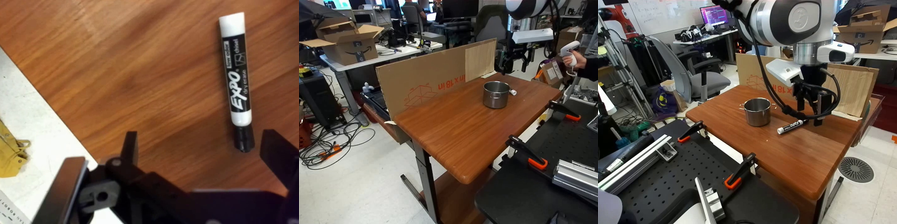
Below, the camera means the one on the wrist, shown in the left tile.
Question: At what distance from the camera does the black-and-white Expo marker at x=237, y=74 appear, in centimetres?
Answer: ~18.6 cm

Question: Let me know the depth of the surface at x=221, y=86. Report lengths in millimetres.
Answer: ~206 mm

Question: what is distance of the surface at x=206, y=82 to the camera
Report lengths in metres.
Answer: ~0.206 m

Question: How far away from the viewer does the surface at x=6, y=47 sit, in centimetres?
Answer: ~21.0 cm

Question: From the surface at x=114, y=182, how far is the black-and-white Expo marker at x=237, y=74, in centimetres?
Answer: ~13.4 cm

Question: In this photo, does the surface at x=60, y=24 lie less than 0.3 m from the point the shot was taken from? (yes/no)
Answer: yes

